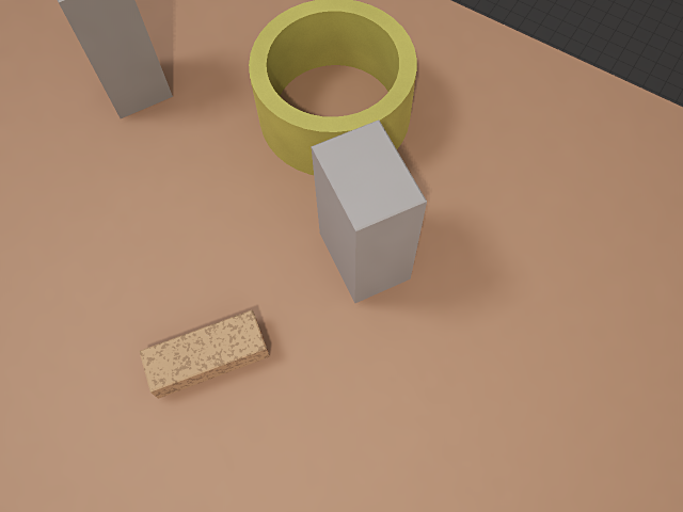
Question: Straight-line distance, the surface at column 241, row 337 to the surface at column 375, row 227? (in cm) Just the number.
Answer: 10.2

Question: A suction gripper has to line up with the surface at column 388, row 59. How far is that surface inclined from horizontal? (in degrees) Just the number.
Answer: 90

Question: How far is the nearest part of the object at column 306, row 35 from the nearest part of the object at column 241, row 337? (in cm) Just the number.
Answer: 9.6

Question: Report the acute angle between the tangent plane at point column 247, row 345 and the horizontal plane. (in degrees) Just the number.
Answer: 0

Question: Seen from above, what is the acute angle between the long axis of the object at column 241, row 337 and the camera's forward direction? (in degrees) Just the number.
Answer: 71

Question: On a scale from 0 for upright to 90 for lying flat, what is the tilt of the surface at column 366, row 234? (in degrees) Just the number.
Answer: 0

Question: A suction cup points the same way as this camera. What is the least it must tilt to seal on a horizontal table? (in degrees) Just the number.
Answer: 24

